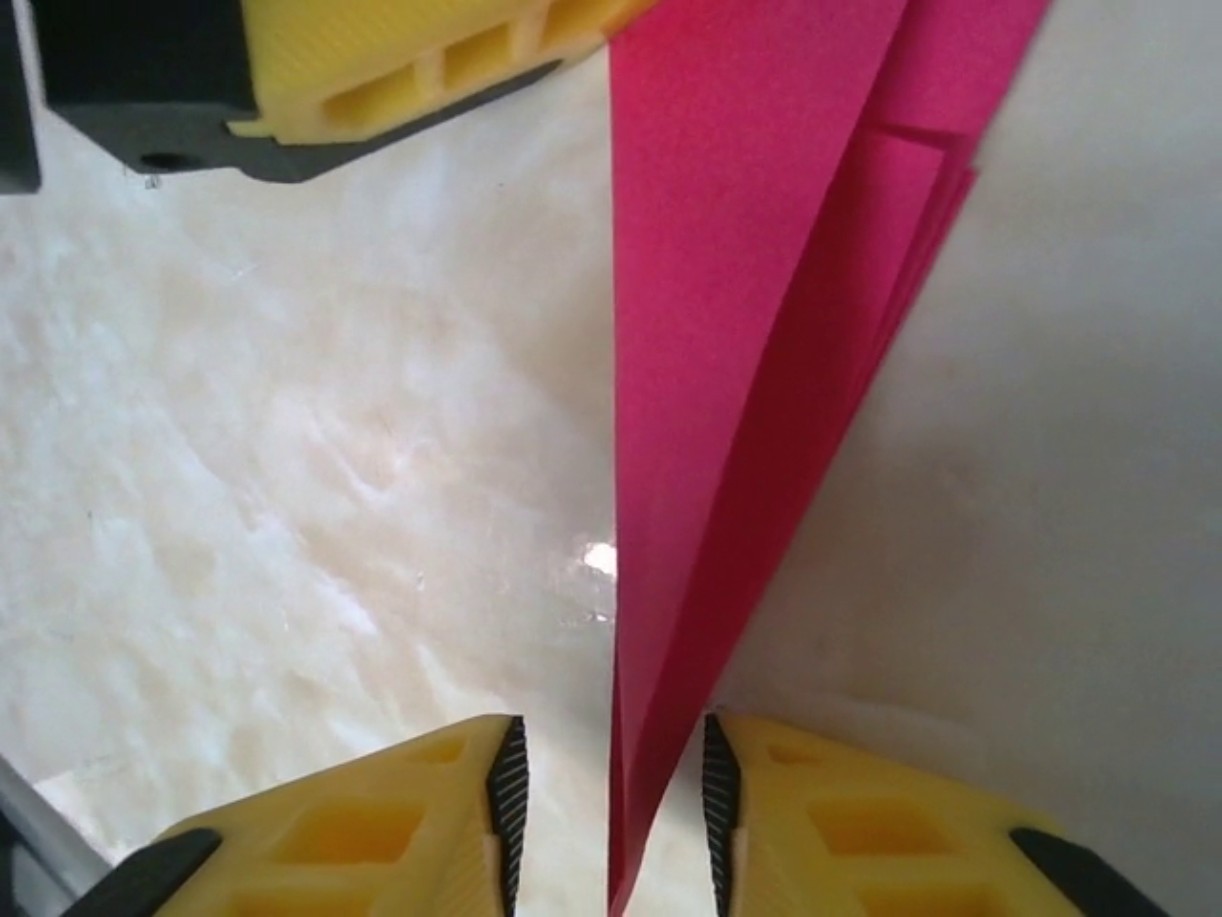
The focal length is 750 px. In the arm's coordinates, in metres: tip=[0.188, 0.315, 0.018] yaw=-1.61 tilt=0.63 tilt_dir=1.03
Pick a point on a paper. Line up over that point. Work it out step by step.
Paper: at (745, 344)
Spot straight below the gripper: (640, 730)
Gap right in the image ≈ 0.012 m
Gap up in the image ≈ 0.051 m
Image right, in the arm's axes = (cos(yaw), sin(yaw)) = (cos(-1.61), sin(-1.61)) = (-0.039, -0.999)
Image up, in the arm's axes = (-sin(yaw), cos(yaw)) = (0.999, -0.039)
Move = gap right × image right + gap up × image up = 0.012 × (-0.039, -0.999) + 0.051 × (0.999, -0.039) = (0.050, -0.014) m
Target = tip + move = (0.188, 0.315) + (0.050, -0.014) = (0.238, 0.301) m
Length of the move = √(0.050² + (-0.014)²) = 0.052 m
Lined up before moving (within 0.02 m)? 0.052 ≥ 0.02, so no
